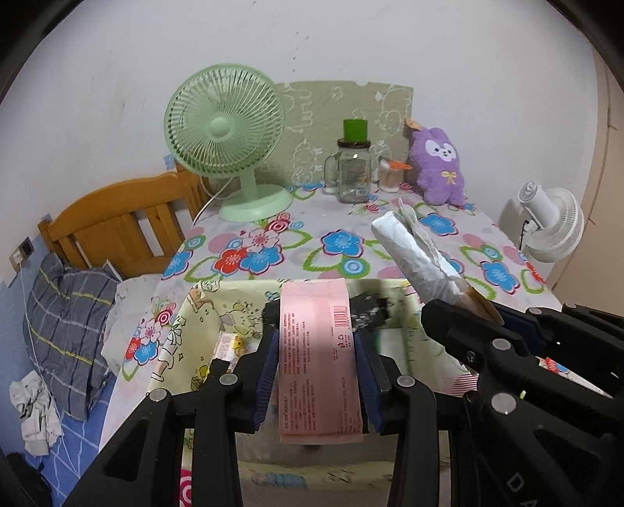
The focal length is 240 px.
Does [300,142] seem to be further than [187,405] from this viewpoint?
Yes

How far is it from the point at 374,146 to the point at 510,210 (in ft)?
2.04

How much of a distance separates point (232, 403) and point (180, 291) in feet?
1.08

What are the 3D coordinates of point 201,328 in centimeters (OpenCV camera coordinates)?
(-10.4, 5.1, 19.9)

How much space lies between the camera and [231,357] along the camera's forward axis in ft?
0.62

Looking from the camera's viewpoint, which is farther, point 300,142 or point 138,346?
point 300,142

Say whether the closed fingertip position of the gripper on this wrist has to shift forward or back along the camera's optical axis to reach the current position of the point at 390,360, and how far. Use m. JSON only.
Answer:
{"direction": "back", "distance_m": 0.039}

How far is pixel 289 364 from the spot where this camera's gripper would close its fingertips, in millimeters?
24

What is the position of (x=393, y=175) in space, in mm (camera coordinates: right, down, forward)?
(194, -240, 536)

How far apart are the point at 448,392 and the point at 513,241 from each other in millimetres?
961

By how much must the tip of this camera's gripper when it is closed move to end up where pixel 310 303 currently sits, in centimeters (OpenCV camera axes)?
(-0.2, -1.8, 0.3)

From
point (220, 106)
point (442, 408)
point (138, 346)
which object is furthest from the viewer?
point (220, 106)

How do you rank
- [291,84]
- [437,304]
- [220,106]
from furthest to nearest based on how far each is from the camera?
[291,84] → [220,106] → [437,304]

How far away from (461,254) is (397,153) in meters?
0.36

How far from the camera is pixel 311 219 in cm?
47.6

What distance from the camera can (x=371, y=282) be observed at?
196 mm

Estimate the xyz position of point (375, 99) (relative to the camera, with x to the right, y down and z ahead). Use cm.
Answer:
(15.4, -43.9, 47.8)

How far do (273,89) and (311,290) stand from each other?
0.36 meters

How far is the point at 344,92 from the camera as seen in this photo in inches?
18.40

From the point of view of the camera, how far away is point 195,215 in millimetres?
615

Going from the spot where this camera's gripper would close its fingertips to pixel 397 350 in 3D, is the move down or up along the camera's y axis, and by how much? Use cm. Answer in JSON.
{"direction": "down", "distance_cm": 2.3}

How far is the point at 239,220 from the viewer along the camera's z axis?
1.606 feet

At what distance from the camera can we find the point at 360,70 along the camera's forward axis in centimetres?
42.4

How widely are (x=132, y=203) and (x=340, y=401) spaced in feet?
2.60

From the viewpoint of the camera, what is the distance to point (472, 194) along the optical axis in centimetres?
65.2

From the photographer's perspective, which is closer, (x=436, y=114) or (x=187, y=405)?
(x=187, y=405)

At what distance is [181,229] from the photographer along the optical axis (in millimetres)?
678
